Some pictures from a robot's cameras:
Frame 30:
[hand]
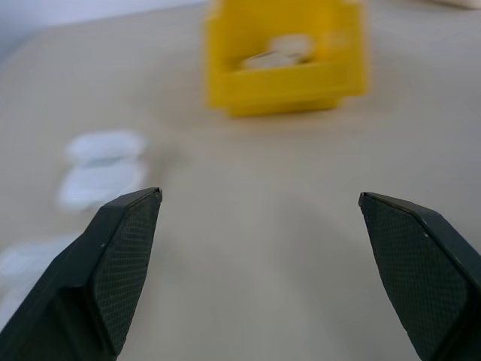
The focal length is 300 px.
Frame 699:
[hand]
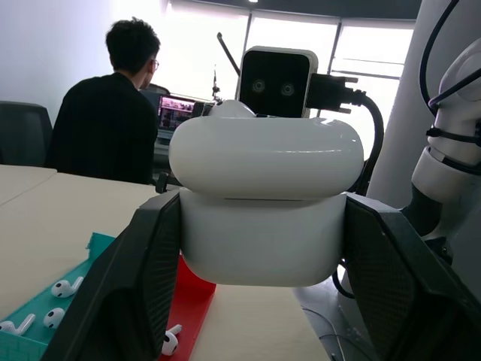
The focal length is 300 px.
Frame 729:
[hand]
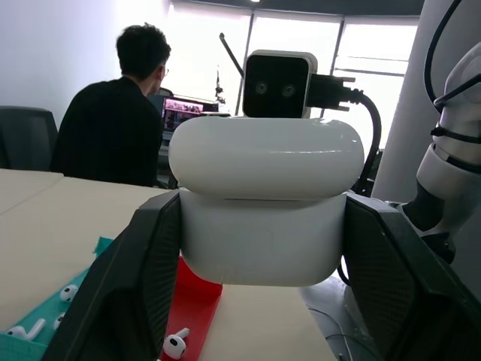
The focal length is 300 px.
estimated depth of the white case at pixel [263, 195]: 8.1 centimetres.
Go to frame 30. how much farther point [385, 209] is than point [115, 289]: 2.1 centimetres.
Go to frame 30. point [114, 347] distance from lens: 6.6 centimetres.
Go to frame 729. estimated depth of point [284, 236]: 8.7 centimetres.
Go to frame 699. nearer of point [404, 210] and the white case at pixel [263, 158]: The white case at pixel [263, 158].
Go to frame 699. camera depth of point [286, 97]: 18.4 centimetres.
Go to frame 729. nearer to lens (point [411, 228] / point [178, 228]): Point [411, 228].
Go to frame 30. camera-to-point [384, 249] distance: 8.7 centimetres.
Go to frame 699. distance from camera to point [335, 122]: 8.2 centimetres.
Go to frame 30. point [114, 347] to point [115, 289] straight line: 1.3 centimetres.
